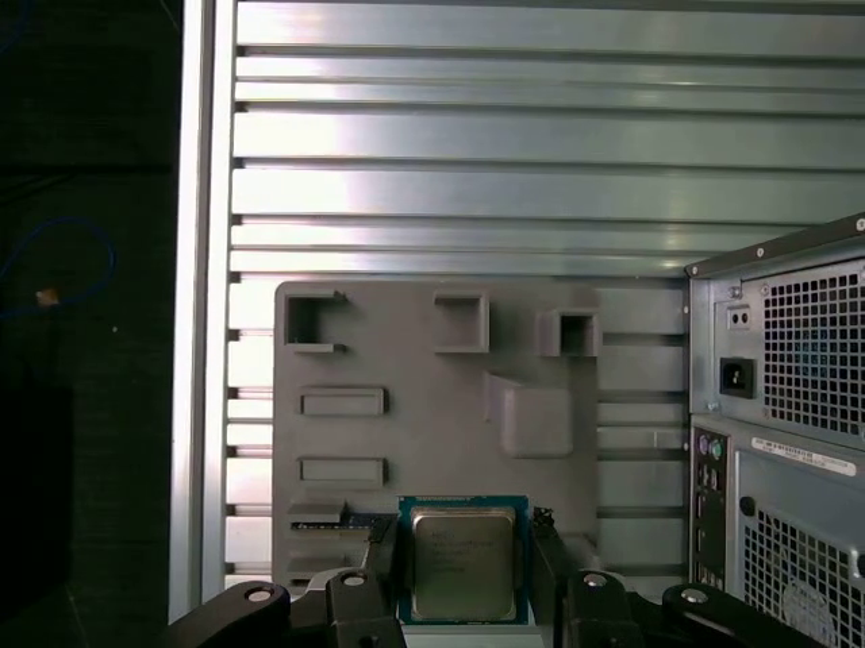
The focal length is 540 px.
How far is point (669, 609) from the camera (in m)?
0.105
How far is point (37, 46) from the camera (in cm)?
121.1
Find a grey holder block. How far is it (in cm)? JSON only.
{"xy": [533, 417], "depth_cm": 22.2}
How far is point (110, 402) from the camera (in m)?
1.193
